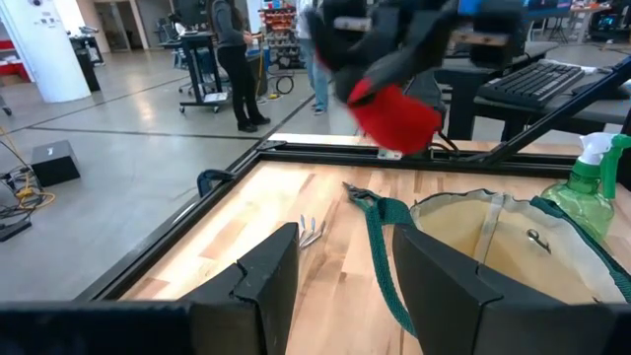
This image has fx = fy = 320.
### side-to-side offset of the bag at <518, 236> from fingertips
From here, 18.1 cm right.

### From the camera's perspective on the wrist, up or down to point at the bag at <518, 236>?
Camera frame says down.

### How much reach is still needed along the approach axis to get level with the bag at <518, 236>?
I'd say 17.1 cm.

